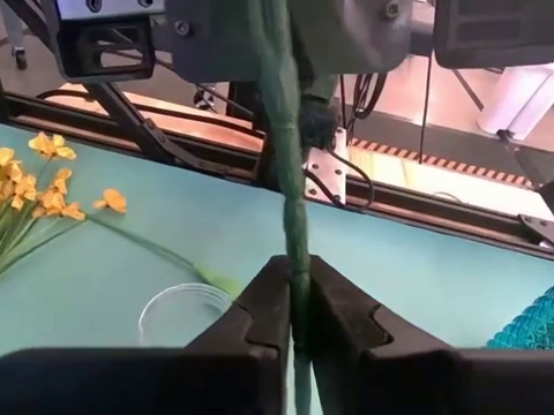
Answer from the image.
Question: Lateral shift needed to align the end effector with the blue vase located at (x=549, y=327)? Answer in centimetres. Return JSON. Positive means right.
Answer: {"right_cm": 19.9}

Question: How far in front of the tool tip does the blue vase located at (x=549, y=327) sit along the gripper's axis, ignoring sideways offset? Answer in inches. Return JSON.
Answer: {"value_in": 5.0}

